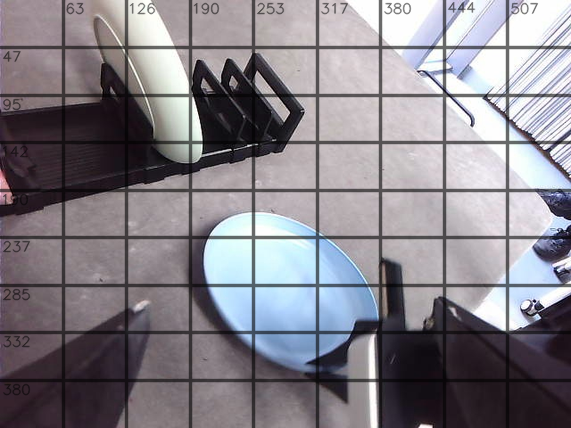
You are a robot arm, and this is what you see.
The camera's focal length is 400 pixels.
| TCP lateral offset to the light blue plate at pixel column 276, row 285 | 19mm to the left |
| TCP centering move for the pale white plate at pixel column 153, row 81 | 118mm to the left, then 56mm up |
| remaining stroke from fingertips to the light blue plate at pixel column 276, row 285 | 285mm |
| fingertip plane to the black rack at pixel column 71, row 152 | 323mm |
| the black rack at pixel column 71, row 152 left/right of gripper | Left |
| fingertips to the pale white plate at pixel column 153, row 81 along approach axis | 254mm |
